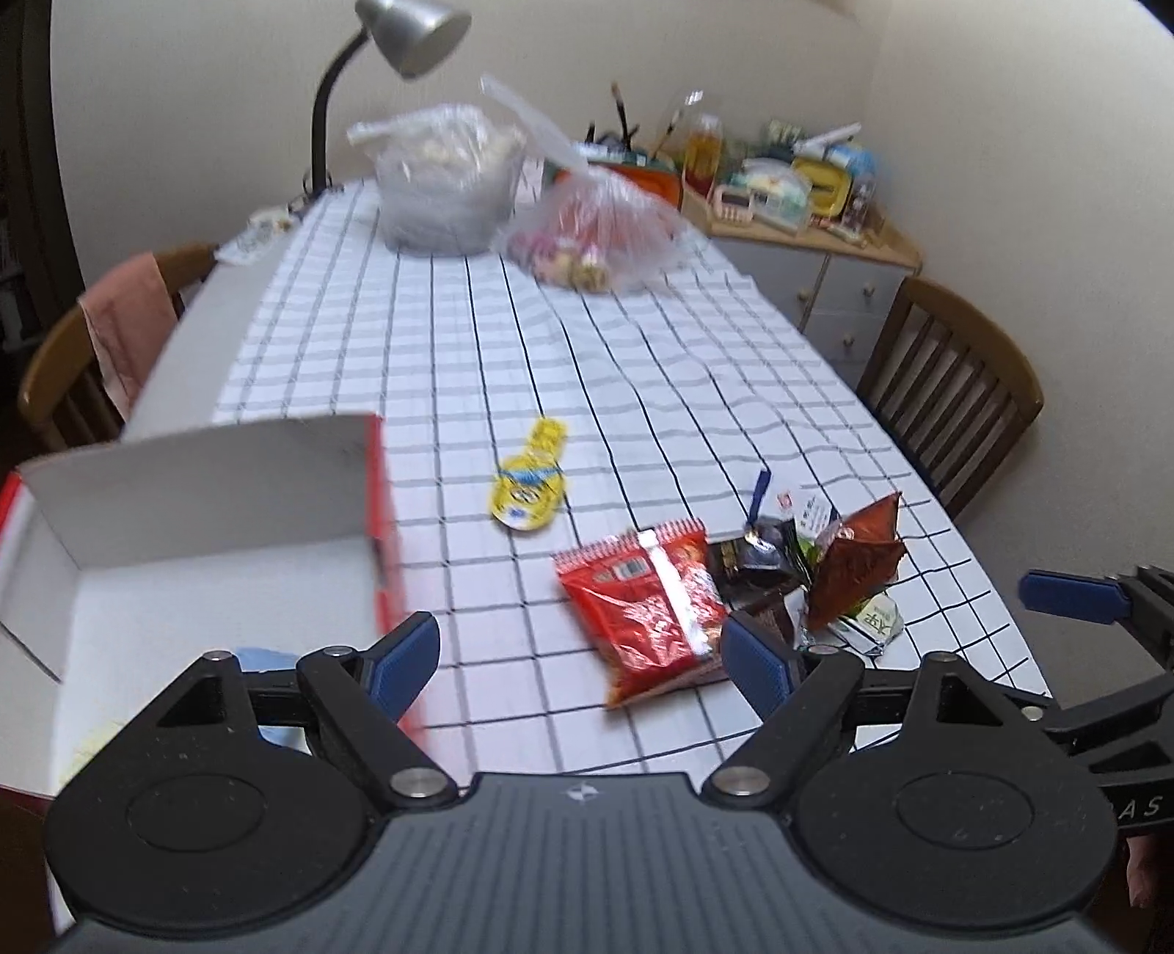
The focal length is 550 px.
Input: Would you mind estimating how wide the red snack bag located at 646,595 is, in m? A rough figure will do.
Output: Probably around 0.08 metres.
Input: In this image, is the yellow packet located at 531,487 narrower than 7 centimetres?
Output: Yes.
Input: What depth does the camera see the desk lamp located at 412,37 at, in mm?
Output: Roughly 521 millimetres.
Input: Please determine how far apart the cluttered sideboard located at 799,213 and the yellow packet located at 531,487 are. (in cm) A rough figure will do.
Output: ~85 centimetres
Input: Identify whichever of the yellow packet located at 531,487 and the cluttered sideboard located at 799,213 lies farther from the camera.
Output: Probably the cluttered sideboard.
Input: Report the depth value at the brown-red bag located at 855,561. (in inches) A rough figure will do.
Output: 13 inches, roughly.
